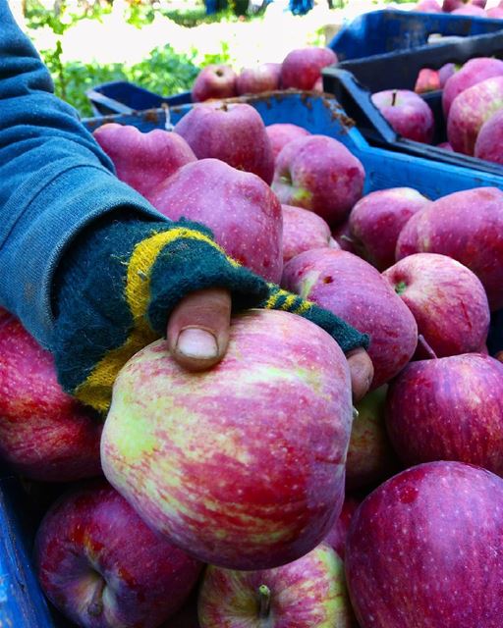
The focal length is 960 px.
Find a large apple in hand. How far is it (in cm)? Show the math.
Position in the image: (237, 442)
Edge pixels: (137, 508), (347, 367)
Span in pixels = √((347 − 137)² + (508 − 367)²) = 253 px
Real span ≈ 8.8 cm
Depth = focal length × real span / span in pixels = 960 × 8.8 / 253 = 33.4 cm
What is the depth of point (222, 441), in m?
0.33
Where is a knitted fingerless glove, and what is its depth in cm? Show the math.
Position in the image: (146, 294)
Edge pixels: (58, 312), (364, 336)
Span in pixels = √((364 − 58)² + (336 − 312)²) = 307 px
Real span ≈ 11.9 cm
Depth = focal length × real span / span in pixels = 960 × 11.9 / 307 = 37.2 cm
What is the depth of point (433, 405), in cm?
49.1
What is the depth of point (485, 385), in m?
0.49
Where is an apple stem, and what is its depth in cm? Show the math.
Position in the image: (97, 600)
Edge pixels: (92, 616), (102, 578)
Span in pixels = √((102 − 92)² + (616 − 578)²) = 39 px
Real span ≈ 1.9 cm
Depth = focal length × real span / span in pixels = 960 × 1.9 / 39 = 46.8 cm
